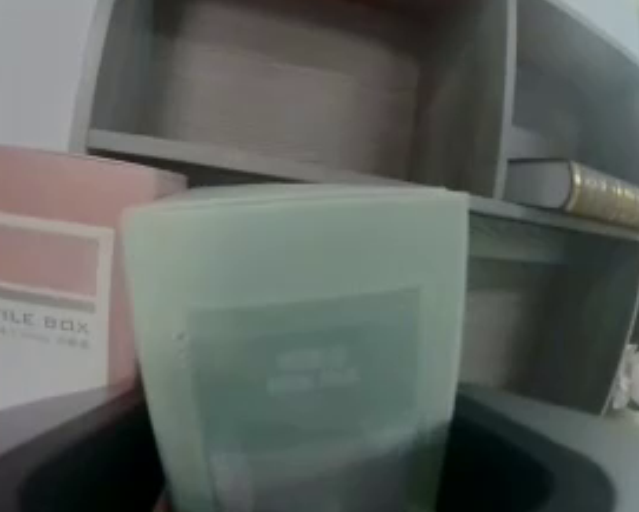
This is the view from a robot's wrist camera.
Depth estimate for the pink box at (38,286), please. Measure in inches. 3.2 in
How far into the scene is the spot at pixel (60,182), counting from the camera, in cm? 7.8 cm
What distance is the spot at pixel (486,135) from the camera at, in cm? 28.6 cm
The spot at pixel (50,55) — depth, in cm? 26.2 cm
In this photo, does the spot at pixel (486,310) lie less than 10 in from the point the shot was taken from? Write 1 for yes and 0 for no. 0
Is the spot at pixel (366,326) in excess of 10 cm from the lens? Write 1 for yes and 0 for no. 0
